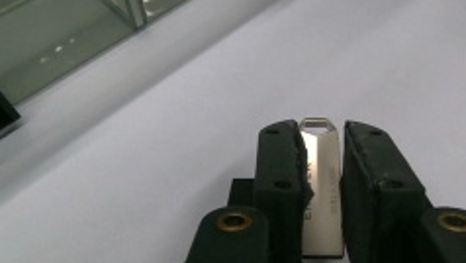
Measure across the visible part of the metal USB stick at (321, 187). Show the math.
Actual span: about 3.5 cm
Edges: (320, 118), (323, 257)
Span in pixels = sqrt((323 - 320)^2 + (257 - 118)^2) = 139 px
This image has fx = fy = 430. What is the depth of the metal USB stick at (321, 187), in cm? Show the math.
Distance from the camera = focal length * actual span / span in pixels = 430 * 3.5 / 139 = 10.8 cm
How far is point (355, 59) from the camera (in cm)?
14.6
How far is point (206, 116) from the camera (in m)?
0.13
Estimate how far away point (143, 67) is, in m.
0.14
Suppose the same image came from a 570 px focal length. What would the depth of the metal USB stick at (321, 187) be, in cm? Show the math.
Distance from the camera = focal length * actual span / span in pixels = 570 * 3.5 / 139 = 14.4 cm
